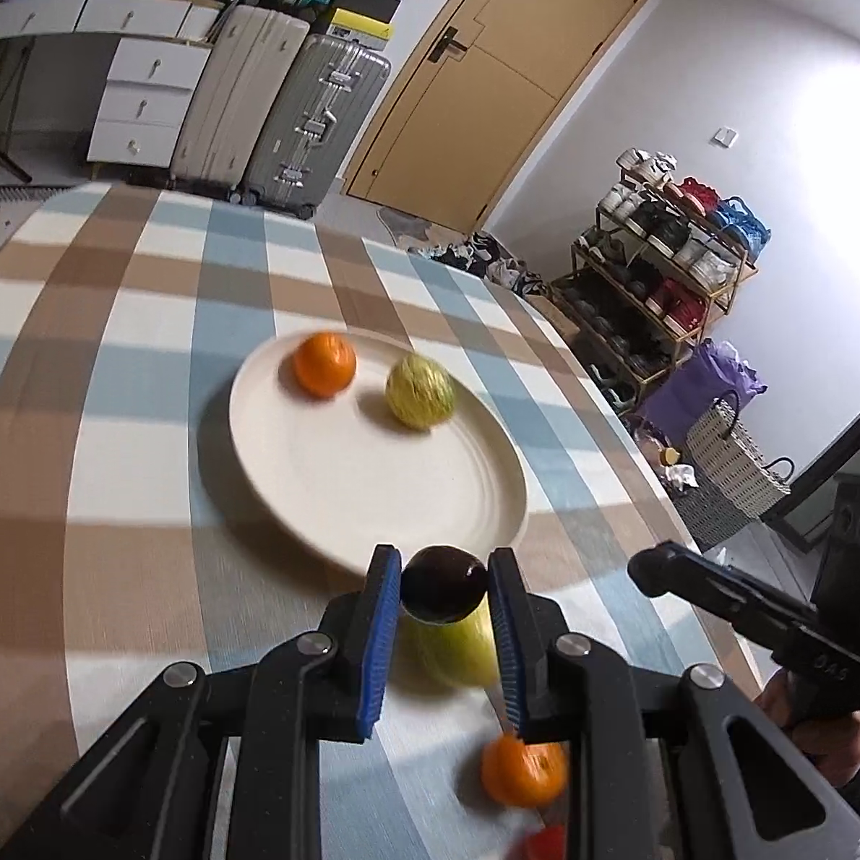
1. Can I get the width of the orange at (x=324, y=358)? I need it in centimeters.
4.2 cm
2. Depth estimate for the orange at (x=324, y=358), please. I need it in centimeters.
It's roughly 27.2 cm from the lens.
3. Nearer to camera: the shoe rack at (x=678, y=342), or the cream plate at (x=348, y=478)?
Should be the cream plate.
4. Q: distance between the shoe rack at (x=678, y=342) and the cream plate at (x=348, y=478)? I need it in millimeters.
About 1607 mm.
